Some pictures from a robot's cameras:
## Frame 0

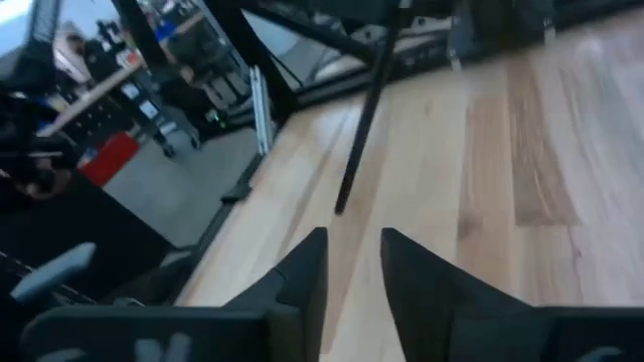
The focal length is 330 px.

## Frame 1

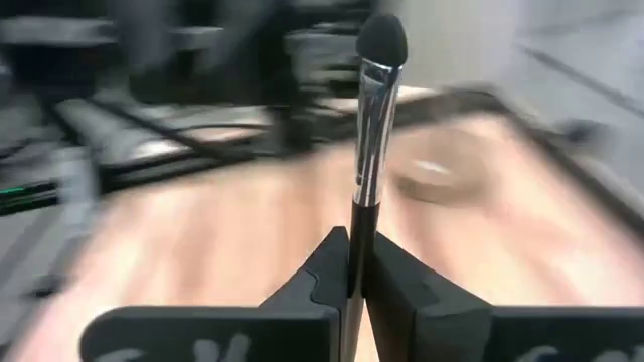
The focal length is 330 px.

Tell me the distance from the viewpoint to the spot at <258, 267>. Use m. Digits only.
0.418
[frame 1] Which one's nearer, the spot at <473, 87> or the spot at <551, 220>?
spot at <551, 220>
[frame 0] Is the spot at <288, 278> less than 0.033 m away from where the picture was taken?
no
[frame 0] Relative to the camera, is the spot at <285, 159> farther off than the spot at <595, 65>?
yes
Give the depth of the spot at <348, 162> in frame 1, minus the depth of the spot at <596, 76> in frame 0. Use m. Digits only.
0.234
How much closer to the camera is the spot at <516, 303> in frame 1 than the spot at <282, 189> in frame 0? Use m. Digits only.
0.134
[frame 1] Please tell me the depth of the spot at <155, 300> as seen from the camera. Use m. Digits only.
0.409
